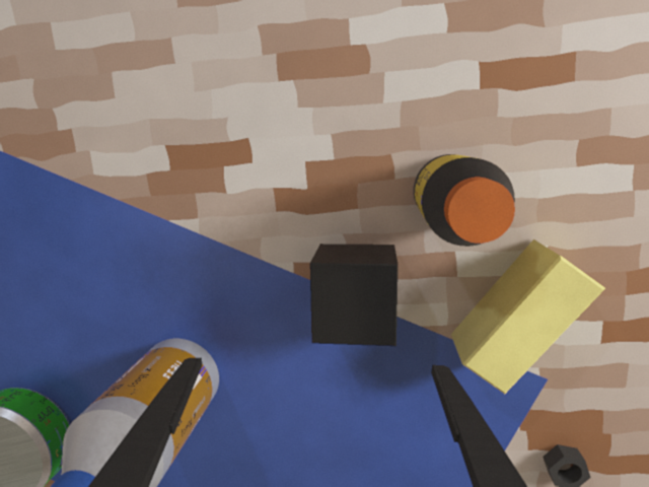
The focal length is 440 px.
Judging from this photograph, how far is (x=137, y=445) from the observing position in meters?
0.135

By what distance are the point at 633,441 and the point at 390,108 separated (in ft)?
0.982

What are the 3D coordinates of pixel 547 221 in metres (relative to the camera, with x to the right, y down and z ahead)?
(0.149, -0.015, 0.297)

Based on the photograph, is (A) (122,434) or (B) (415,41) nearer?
(A) (122,434)

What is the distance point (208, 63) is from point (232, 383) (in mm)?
238

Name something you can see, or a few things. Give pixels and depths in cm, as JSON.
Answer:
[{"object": "cube", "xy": [354, 294], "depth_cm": 26.8}, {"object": "bottle", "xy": [464, 199], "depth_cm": 20.6}, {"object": "block", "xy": [522, 316], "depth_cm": 26.5}, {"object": "can", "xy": [29, 437], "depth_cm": 34.2}, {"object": "nut", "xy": [570, 474], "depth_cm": 33.1}]

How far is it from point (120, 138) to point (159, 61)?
0.202ft

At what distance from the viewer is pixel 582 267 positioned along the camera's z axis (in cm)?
30.1

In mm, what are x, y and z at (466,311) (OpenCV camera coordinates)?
(102, 49, 317)

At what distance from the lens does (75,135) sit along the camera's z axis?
1.051ft

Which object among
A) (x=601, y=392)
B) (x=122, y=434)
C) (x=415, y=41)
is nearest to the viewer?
(x=122, y=434)

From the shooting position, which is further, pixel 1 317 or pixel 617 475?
pixel 1 317

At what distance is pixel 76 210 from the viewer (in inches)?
13.11

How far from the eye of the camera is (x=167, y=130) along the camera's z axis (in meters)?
0.312

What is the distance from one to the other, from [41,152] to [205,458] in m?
0.273

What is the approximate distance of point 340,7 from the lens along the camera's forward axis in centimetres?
28.2

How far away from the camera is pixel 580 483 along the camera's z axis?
1.058 ft

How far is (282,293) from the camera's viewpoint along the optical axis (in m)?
0.330
